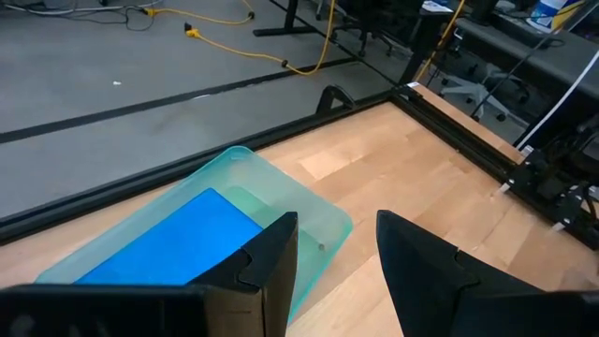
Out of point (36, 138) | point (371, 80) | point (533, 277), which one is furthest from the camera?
point (371, 80)

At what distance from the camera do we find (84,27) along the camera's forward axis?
234.2 cm

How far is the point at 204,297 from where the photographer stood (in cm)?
3.4

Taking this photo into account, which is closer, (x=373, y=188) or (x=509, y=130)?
(x=373, y=188)

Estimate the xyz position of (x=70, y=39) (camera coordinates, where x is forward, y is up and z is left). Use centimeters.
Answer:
(218.4, 96.4, 169.1)

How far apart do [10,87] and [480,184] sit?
238.2cm

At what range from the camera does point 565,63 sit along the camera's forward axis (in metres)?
0.800

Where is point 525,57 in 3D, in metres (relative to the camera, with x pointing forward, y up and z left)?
(0.796, 0.304, -0.593)

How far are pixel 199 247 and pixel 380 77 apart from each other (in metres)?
2.926

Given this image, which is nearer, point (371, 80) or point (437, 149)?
point (437, 149)

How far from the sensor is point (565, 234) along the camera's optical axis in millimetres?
548

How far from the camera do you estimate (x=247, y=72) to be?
2.423 m

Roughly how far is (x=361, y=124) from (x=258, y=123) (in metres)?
1.441

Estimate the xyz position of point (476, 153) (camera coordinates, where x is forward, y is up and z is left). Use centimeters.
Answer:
(64.5, 4.1, -37.4)

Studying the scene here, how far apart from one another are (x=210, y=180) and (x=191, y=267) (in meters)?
0.121

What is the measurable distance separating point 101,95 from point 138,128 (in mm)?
408

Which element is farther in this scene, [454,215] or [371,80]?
[371,80]

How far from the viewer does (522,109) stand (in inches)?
126.11

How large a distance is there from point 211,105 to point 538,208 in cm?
187.2

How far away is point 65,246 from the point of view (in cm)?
32.9

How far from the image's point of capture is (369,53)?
3281 mm

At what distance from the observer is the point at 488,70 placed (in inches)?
129.46

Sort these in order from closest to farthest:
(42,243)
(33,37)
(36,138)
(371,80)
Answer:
(42,243) → (36,138) → (33,37) → (371,80)
